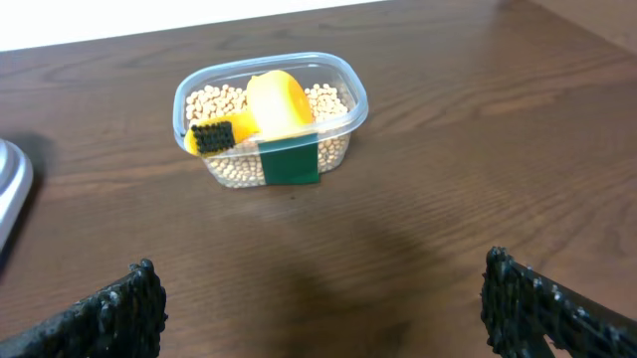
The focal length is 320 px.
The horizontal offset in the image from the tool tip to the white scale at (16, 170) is 27.2 cm to the left.
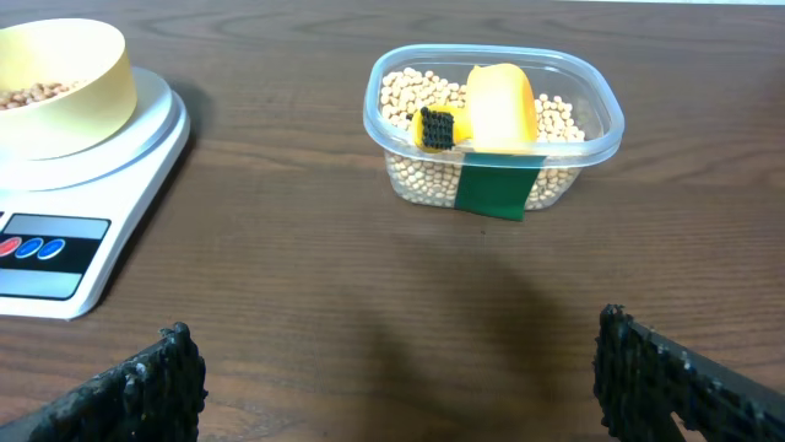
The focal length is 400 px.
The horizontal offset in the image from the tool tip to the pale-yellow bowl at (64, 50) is 24.9 cm to the left.
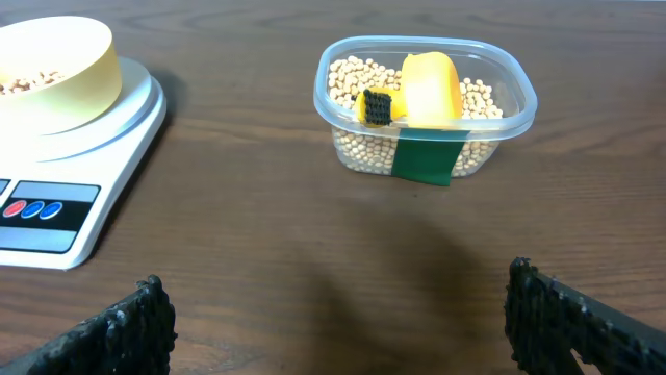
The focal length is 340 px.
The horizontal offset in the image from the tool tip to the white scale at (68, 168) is 20.7 cm to the left.
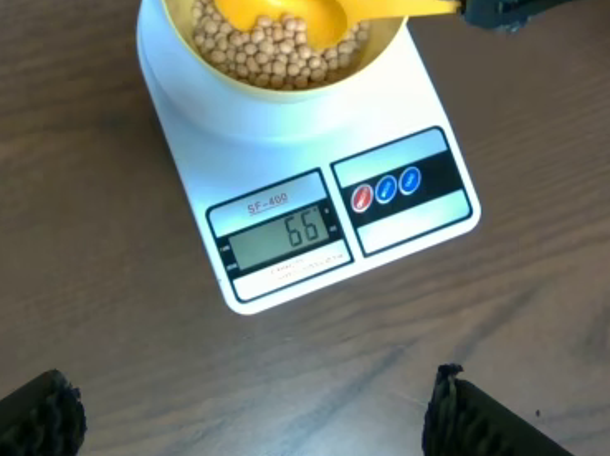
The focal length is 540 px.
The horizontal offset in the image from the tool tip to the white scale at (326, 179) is 3.7 cm to the right.
